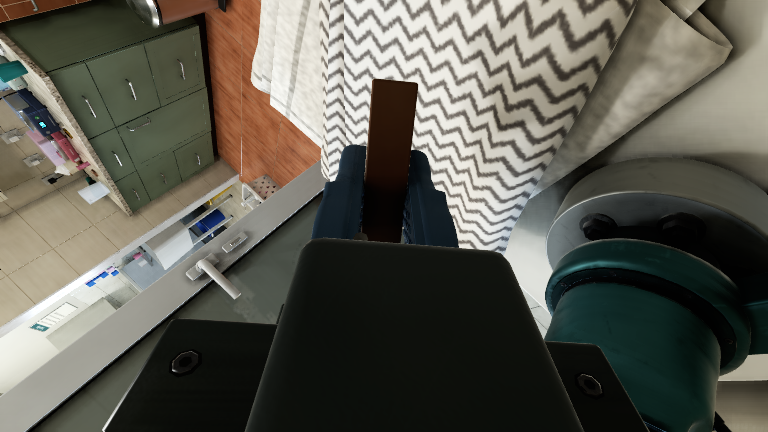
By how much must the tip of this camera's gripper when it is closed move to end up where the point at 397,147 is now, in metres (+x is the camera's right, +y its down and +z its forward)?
(0.005, 0.000, -0.038)

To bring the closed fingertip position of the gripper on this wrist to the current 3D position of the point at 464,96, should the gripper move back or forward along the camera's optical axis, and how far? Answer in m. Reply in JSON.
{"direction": "forward", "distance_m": 0.081}

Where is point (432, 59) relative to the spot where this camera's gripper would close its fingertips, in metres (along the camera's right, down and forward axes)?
(0.035, -0.086, 0.079)

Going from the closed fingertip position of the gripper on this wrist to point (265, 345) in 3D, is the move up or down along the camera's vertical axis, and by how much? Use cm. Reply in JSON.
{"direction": "down", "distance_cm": 4.8}

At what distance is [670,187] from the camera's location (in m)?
0.227

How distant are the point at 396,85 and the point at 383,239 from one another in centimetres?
5.9

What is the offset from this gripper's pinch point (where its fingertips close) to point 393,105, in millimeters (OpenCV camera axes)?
(3, -15, -42)

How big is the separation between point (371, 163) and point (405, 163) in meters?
0.013

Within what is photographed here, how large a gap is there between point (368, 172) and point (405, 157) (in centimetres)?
1.5

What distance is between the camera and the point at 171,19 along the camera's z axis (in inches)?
63.69

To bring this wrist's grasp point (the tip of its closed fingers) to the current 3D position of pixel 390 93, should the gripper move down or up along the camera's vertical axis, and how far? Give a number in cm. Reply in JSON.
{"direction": "up", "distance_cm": 1.8}

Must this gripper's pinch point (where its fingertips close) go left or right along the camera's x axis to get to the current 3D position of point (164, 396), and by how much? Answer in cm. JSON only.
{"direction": "left", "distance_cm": 3.2}

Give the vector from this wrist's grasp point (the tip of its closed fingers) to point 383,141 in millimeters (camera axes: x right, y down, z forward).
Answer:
(0, -2, -38)

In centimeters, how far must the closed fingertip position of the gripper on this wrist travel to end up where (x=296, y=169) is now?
232.3

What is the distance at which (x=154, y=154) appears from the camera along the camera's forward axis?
2350mm

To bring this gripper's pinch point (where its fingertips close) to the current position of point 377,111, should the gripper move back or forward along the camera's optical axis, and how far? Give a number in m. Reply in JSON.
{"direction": "back", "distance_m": 0.042}

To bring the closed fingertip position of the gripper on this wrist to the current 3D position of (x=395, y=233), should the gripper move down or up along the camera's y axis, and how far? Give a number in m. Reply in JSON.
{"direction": "down", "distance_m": 0.032}

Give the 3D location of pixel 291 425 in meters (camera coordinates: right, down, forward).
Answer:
(-0.008, 0.018, 0.029)

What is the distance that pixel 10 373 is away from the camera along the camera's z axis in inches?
151.76

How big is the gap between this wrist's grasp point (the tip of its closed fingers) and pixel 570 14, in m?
0.124
